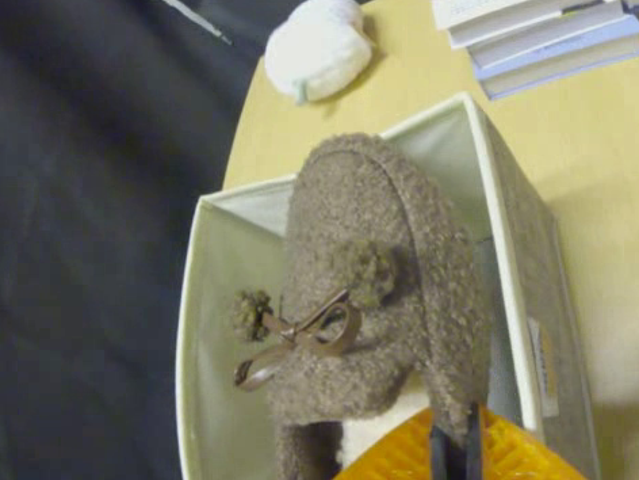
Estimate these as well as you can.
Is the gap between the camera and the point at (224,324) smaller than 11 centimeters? no
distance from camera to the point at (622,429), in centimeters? roughly 22 centimeters
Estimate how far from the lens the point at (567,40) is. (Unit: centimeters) roughly 31 centimeters
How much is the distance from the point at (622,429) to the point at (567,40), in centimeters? roughly 37 centimeters
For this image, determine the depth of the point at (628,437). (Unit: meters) roughly 0.21 meters
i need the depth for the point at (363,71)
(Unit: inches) roughly 20 inches
